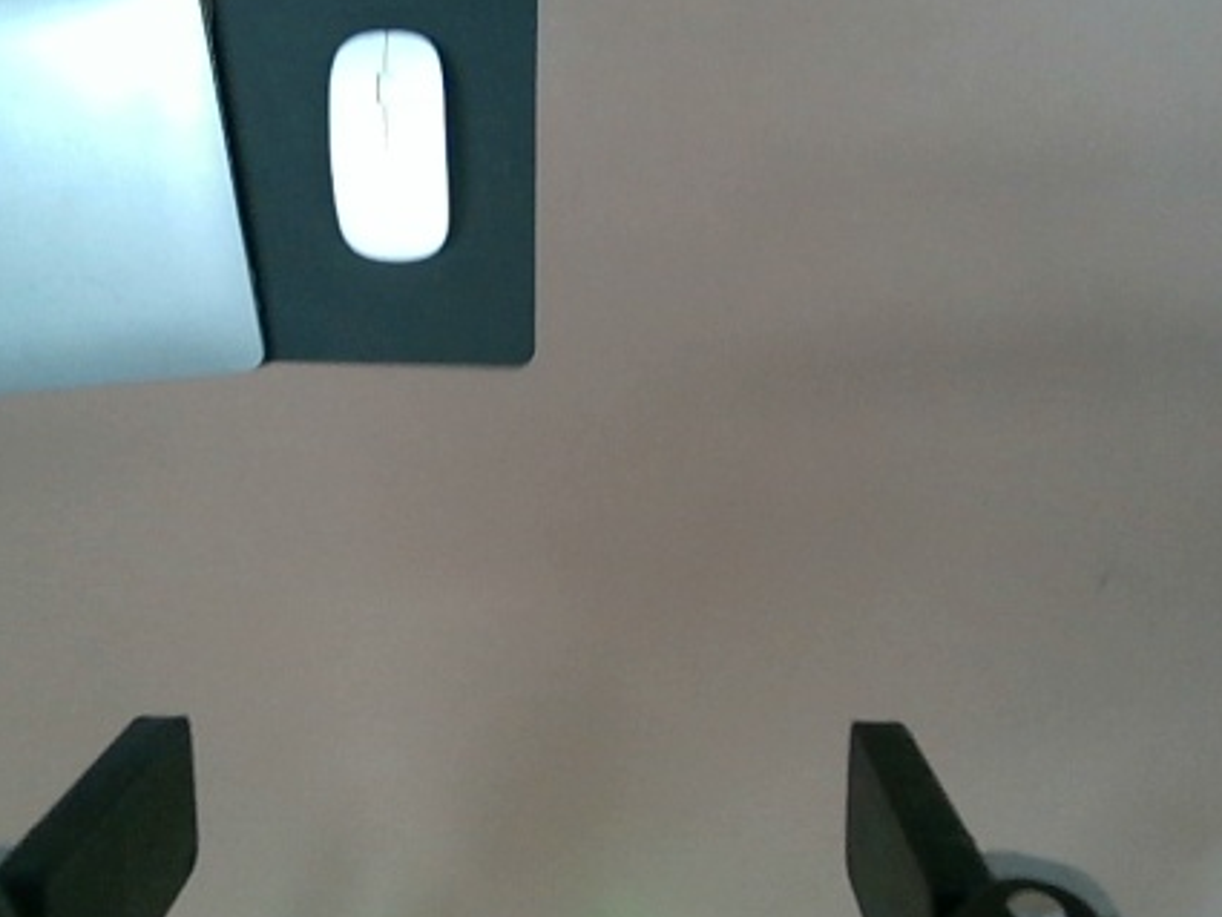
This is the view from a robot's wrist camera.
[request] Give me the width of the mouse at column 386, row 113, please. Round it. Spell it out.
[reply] six centimetres
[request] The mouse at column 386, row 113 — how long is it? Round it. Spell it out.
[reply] twelve centimetres
